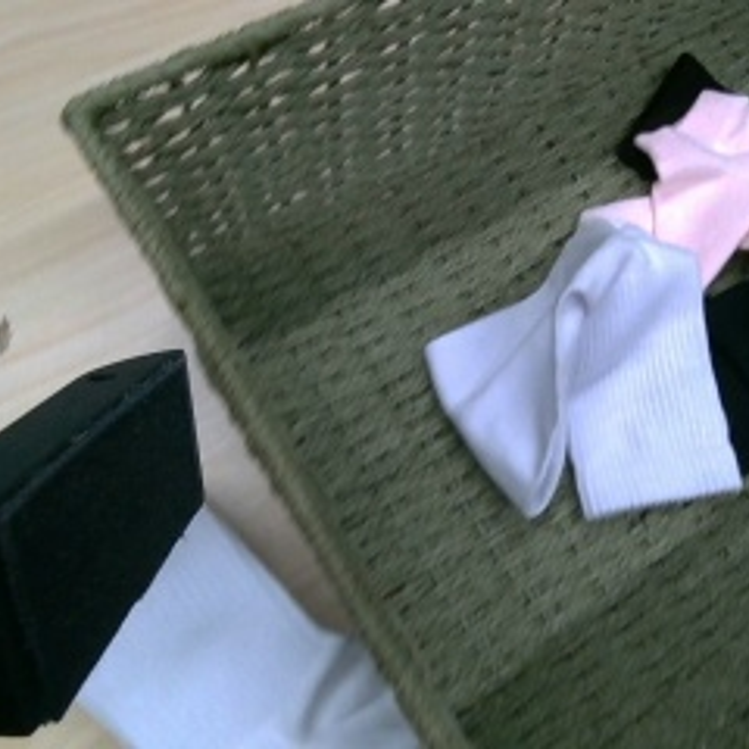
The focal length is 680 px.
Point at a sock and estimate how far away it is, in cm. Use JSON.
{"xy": [566, 347], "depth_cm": 25.1}
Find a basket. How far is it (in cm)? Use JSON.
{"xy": [354, 163], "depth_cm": 29.0}
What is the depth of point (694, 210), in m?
0.324
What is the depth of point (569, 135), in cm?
34.1
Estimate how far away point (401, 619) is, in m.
0.268
